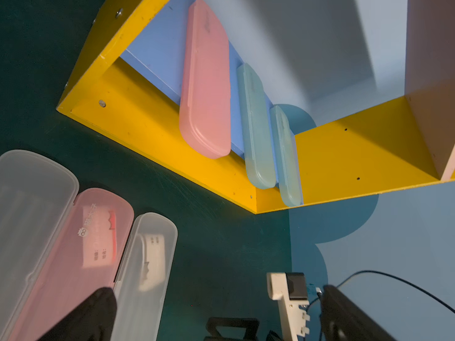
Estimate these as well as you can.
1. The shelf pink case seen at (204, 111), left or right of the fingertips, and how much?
15 millimeters to the left
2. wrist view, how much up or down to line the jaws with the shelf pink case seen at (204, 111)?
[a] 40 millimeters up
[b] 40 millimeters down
a
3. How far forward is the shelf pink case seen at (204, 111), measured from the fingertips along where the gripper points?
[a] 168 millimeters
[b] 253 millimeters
a
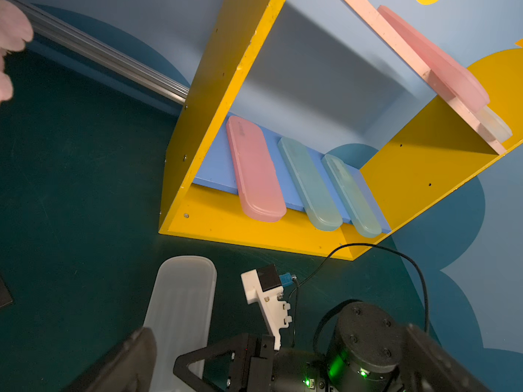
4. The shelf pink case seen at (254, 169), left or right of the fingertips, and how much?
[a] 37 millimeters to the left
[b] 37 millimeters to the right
a
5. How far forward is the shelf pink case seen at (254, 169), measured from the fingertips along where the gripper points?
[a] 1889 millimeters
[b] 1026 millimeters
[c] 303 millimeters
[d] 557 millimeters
c
